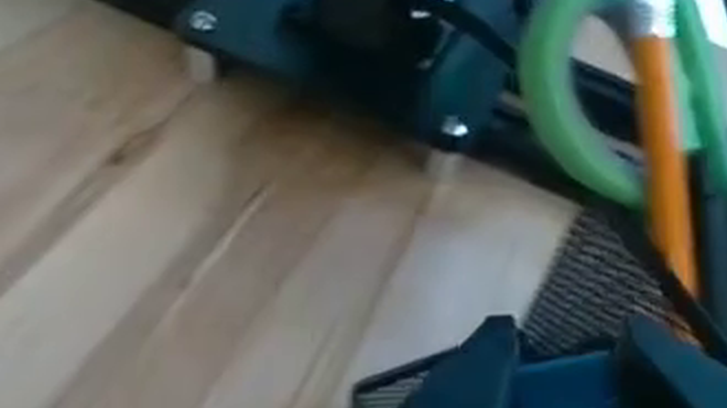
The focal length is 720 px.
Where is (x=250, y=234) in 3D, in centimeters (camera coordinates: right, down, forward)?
(-3.7, 1.1, 25.8)

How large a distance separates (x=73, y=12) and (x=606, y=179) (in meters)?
0.261

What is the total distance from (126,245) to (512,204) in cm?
14.0

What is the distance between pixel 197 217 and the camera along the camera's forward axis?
0.855 feet

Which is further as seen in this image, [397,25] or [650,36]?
[397,25]

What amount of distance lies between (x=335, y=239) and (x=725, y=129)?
5.90 inches

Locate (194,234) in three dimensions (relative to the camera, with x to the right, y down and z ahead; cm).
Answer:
(-5.4, 1.1, 25.5)

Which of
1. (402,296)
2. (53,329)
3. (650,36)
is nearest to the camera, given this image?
(650,36)

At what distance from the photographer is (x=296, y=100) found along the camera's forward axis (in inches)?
12.17

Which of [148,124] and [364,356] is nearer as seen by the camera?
[364,356]

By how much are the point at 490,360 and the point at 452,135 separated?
0.631 feet

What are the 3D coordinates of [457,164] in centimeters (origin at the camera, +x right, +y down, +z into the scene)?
(3.8, -1.6, 28.8)

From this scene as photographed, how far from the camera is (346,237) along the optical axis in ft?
0.862

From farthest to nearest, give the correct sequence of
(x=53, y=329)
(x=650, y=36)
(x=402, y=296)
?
(x=402, y=296) → (x=53, y=329) → (x=650, y=36)

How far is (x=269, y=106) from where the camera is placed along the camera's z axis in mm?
304

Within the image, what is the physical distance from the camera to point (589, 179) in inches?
5.35

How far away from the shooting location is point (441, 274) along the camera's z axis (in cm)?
25.6

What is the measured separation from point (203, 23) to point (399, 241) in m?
0.115

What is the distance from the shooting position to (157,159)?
275 mm

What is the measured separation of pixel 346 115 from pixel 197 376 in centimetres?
13.0

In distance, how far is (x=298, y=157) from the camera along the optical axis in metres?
0.286

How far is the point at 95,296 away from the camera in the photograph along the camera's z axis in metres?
0.235

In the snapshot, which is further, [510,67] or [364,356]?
[510,67]
